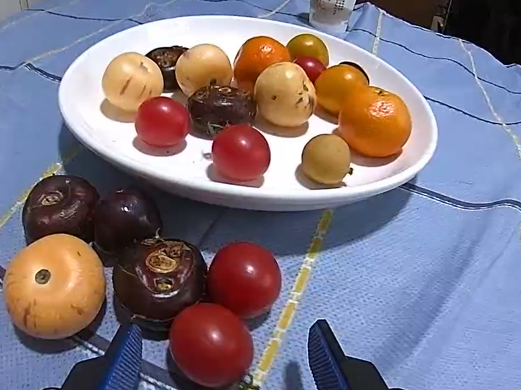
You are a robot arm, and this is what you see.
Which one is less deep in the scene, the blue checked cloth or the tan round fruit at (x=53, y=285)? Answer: The tan round fruit.
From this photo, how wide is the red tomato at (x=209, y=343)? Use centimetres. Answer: 2.7 cm.
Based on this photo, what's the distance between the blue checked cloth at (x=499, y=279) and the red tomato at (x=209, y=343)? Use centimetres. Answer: 17.4 cm.
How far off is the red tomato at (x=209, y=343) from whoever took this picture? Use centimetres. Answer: 11.7 cm.
